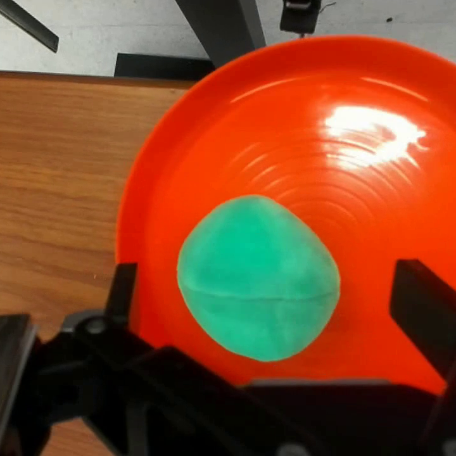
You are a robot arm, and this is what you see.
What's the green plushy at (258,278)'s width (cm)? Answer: 6.5 cm.
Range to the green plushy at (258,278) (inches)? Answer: 6.8 in.
